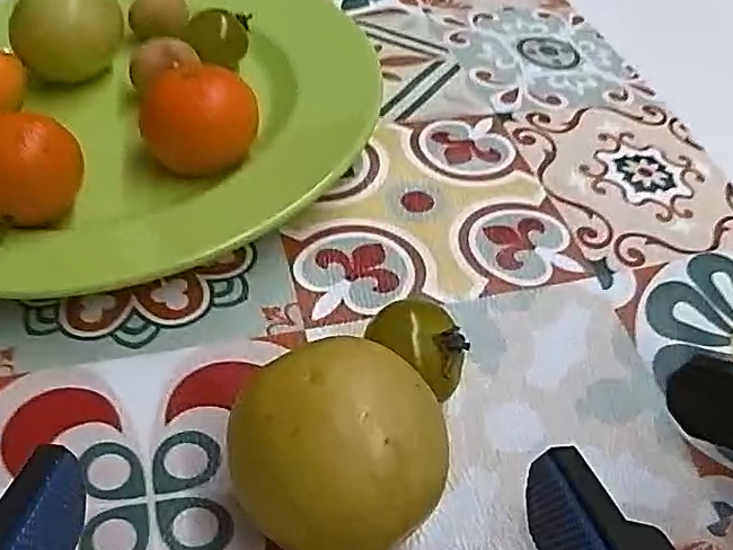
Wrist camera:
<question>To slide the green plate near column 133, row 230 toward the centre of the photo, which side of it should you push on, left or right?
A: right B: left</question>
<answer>B: left</answer>
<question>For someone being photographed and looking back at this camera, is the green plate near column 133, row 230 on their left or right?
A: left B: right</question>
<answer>B: right</answer>
